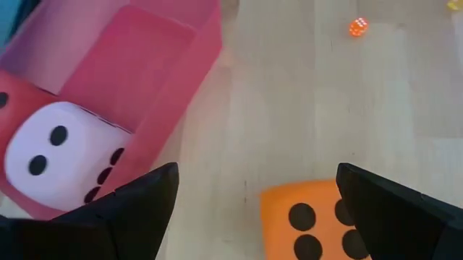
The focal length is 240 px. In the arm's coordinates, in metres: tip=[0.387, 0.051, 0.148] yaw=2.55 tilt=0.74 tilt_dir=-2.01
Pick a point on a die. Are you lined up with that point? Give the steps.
Die: at (317, 221)
Spot straight below the gripper: (263, 201)
Error right in the picture ~ 0.036 m
Error up in the picture ~ -0.020 m
Picture right, in the arm's axes = (cos(yaw), sin(yaw)) = (cos(2.55), sin(2.55)) = (-0.830, 0.558)
Picture up, in the arm's axes = (-sin(yaw), cos(yaw)) = (-0.558, -0.830)
Move = error right * picture right + error up * picture up = 0.036 * (-0.830, 0.558) + (-0.020) * (-0.558, -0.830) = (-0.019, 0.037) m
New position = tip + move = (0.387, 0.051) + (-0.019, 0.037) = (0.368, 0.088) m
Distance to move = sqrt((-0.019)**2 + 0.037**2) = 0.042 m
Lined up (within 0.02 m)? 0.042 >= 0.02, so no
